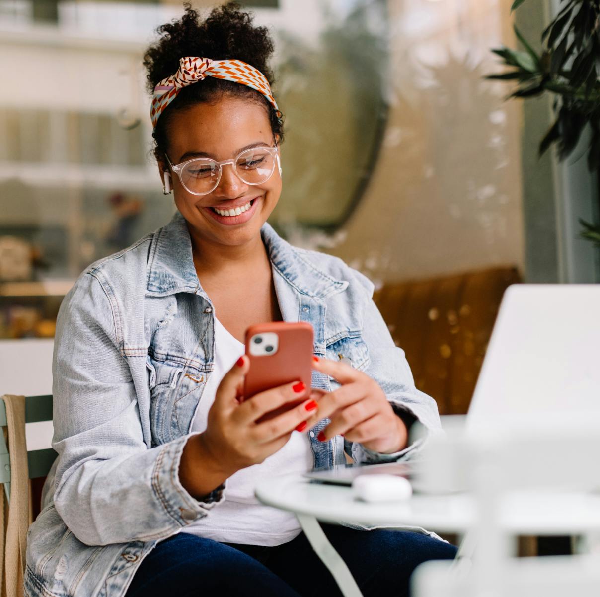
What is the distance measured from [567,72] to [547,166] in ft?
3.46

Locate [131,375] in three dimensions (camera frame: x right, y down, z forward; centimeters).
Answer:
(-27, 12, 121)

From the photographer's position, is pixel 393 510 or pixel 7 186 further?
pixel 7 186

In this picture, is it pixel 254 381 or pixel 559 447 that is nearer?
pixel 559 447

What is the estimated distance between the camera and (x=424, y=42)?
11.7 feet

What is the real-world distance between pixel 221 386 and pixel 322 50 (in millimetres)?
3058

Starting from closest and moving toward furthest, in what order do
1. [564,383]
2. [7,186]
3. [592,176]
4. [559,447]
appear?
1. [559,447]
2. [564,383]
3. [592,176]
4. [7,186]

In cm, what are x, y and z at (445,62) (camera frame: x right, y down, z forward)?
(67, -109, 351)

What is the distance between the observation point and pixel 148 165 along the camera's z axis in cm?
368

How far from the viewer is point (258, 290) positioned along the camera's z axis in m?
1.43

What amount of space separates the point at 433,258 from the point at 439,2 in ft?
3.93

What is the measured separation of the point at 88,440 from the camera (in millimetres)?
1120

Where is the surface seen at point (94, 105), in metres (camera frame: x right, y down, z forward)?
(-0.99, -0.93, 3.67)

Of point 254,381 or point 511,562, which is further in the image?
point 254,381

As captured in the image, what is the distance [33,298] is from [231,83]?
249 cm

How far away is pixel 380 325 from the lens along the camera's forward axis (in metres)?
1.45

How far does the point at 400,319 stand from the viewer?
3.34 meters

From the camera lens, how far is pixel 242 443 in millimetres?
924

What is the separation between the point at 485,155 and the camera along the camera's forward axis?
3.36 meters

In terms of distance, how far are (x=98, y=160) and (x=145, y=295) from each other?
2.60m

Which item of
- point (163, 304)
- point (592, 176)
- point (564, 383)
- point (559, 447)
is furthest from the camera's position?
point (592, 176)

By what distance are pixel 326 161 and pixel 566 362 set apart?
2783 mm

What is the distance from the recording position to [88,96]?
3.67 meters
